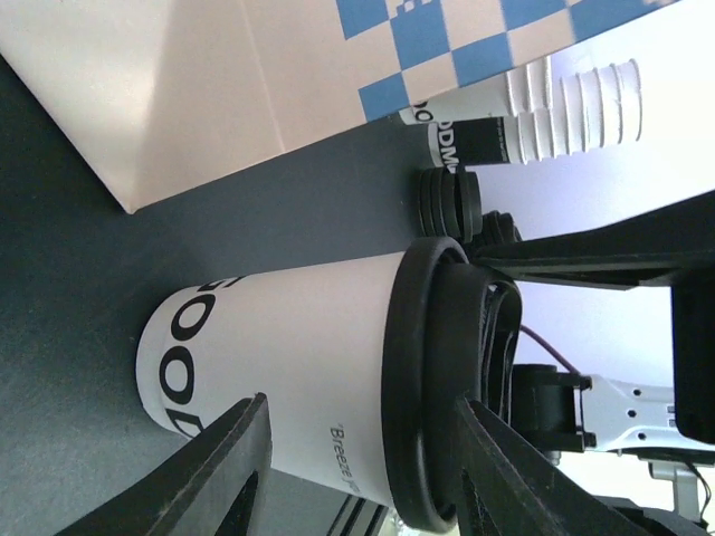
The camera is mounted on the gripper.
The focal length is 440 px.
Q1. Of point <628, 221> and point <590, 400>, which one is farther from the camera?
A1. point <590, 400>

Q2. Of point <524, 174> and point <254, 414>, which one is farther from the camera?
A2. point <524, 174>

Q3. Of point <62, 247> and point <292, 85>, which one is farther from the camera?
A3. point <62, 247>

Q4. How far away from the viewer does point <15, 193> sit in centimeters?
A4. 12.7 cm

Q5. I want to know how far point <254, 414> is from point <292, 85>. Report lengths in centimeters.
A5. 8.1 cm

Q6. dist point <590, 400> to point <524, 174> in centimeters?
A6. 38.5 cm

